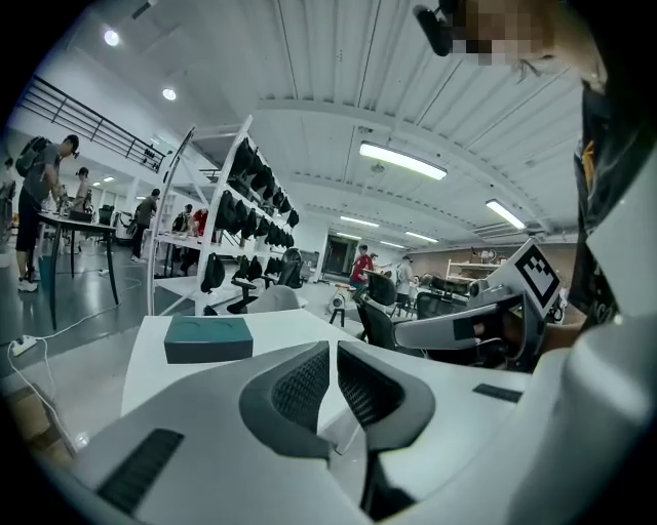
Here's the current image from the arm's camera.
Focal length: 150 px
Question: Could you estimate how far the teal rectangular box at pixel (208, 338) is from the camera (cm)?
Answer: 32.8 centimetres

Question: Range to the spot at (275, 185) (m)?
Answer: 1.669 metres

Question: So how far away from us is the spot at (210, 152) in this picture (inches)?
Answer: 41.6 inches

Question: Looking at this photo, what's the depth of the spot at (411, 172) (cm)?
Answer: 241.6 centimetres

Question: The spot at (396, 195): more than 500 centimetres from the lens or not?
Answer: no

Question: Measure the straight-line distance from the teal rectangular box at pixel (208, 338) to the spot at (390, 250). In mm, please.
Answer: 4839 millimetres

